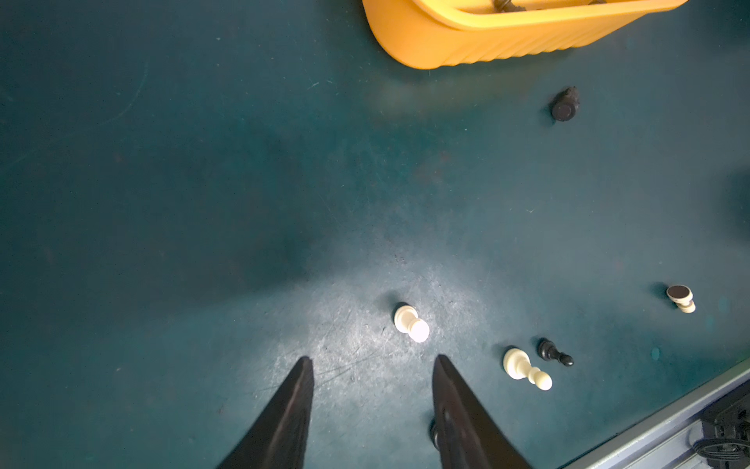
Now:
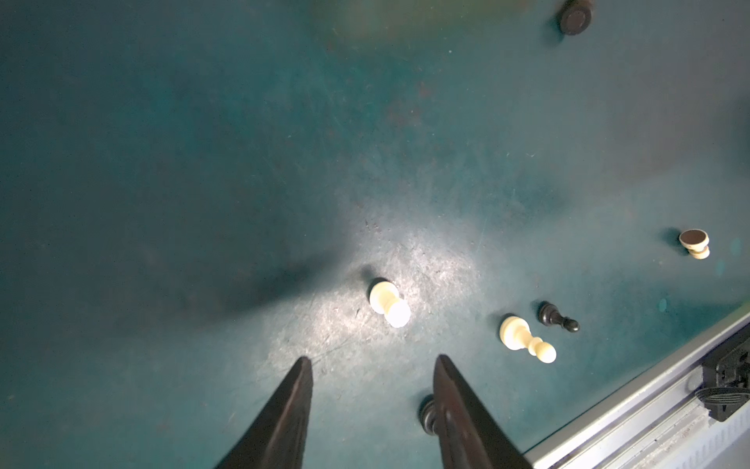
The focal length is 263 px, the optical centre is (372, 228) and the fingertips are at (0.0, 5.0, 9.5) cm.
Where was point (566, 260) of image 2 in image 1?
[562, 302]
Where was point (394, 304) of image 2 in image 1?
[415, 323]
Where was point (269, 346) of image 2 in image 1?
[311, 351]
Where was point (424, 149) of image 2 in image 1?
[443, 201]
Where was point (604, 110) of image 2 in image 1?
[591, 179]
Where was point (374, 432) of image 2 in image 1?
[389, 442]
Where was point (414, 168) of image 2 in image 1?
[435, 215]
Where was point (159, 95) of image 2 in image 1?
[257, 152]
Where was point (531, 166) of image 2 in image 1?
[530, 220]
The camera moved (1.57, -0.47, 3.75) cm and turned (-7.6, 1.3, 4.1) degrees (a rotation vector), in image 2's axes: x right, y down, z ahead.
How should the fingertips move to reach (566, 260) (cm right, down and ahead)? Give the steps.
In image 1: (562, 302)
Lens distortion: small
Corrected for the turn = (562, 302) rotated by (7.6, -1.3, -4.1) degrees = (552, 252)
Parallax in x = 552 - 566 = -14 px
Pixels from centre = 552 - 372 = 180 px
Depth = (focal length × move right - pixels from centre × move ahead) / parallax = (263 × 1.57 - 180 × 3.75) / (-14) = (412.91 - 675) / (-14) = -262.09 / (-14) = 18.7 cm
Right of the camera ≈ 13.9 cm
Down from the camera ≈ 2.1 cm
Offset = (right, down, depth) - fingertips = (13.9, 2.1, 18.7) - (0.0, 5.0, 9.5) = (13.9, -2.9, 9.2) cm
Between the fingers? no
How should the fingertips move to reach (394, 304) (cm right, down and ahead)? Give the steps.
In image 1: (415, 323)
Lens distortion: small, but non-square pixels can throw off triangulation
Depth ≈ 13.3 cm
Right of the camera ≈ 1.1 cm
Down from the camera ≈ 3.6 cm
Offset = (right, down, depth) - fingertips = (1.1, 3.6, 13.3) - (0.0, 5.0, 9.5) = (1.1, -1.4, 3.8) cm
Between the fingers? no
